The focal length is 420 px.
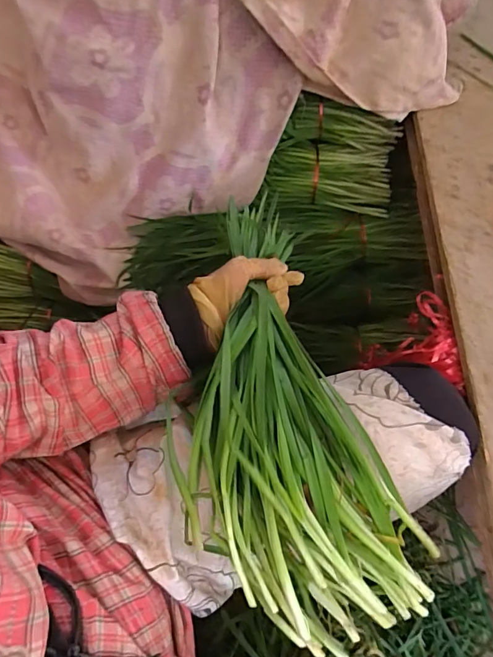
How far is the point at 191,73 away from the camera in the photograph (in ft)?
1.76

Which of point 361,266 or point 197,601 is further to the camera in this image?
point 361,266

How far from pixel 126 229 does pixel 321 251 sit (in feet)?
0.97

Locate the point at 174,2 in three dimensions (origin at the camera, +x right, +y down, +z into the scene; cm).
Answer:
(-8.0, -36.7, 51.5)

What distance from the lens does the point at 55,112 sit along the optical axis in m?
0.58

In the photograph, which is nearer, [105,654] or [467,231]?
[105,654]

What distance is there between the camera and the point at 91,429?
346 millimetres

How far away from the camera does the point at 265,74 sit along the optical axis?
555 millimetres

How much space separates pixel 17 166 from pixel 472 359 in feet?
2.04

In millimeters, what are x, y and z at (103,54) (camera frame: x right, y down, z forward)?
(-167, -319, 531)

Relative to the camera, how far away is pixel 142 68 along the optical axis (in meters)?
0.53

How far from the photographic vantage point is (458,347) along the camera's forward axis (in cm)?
39.4

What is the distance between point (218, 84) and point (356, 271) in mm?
330

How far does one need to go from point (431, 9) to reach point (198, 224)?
38.0 cm

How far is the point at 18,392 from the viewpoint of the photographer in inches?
12.16

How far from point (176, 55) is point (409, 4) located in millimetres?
272

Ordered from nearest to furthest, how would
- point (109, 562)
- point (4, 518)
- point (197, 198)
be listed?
point (4, 518)
point (109, 562)
point (197, 198)

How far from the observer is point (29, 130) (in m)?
0.63

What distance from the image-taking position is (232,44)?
0.54 meters

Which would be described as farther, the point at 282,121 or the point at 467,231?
the point at 282,121

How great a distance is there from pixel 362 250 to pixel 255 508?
1.642 ft

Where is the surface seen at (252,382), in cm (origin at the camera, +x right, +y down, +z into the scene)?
(0.5, 4.3, 32.1)

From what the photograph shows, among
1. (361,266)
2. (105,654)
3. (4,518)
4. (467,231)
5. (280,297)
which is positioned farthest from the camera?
(361,266)
